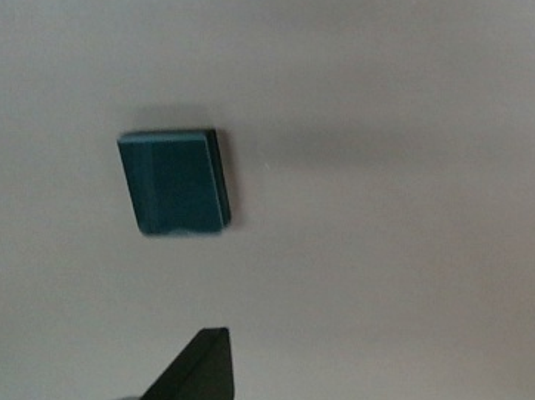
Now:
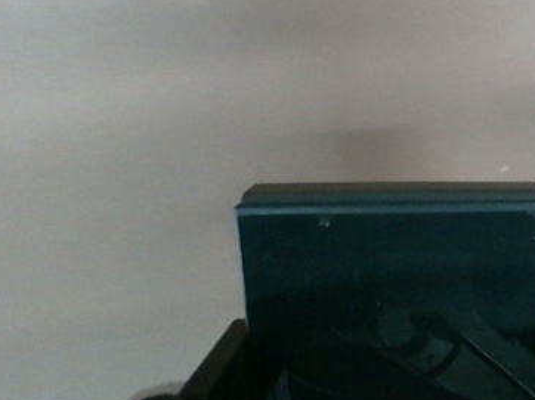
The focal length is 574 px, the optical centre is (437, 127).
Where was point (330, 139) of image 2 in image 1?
out of view
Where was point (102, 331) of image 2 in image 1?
[441, 259]
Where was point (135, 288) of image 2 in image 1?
[474, 235]
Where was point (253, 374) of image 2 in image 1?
on the gripper
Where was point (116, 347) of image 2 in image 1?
[445, 271]
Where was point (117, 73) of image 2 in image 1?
[517, 106]
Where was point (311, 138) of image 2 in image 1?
out of view
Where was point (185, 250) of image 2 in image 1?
[515, 216]
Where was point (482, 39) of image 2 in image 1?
out of view
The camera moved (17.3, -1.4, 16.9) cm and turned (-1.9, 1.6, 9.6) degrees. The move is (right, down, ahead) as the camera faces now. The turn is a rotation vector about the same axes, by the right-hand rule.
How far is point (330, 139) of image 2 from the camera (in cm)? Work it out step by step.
In image 1: out of view, so can't triangulate
Estimated depth: about 24.4 cm
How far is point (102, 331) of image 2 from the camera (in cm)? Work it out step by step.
In image 1: (441, 259)
Lens distortion: small
Without the rotation = (441, 259) rotated by (1.9, -1.6, -9.6) degrees = (445, 238)
Parallax in x = 445 - 102 = 343 px
Pixels from centre = 445 - 437 = 8 px
Depth = (focal length * move right - pixels from centre * move ahead) / parallax = (574 * 17.3 - 8 * 16.9) / 343 = (9930.2 - 135.2) / 343 = 9795 / 343 = 28.6 cm
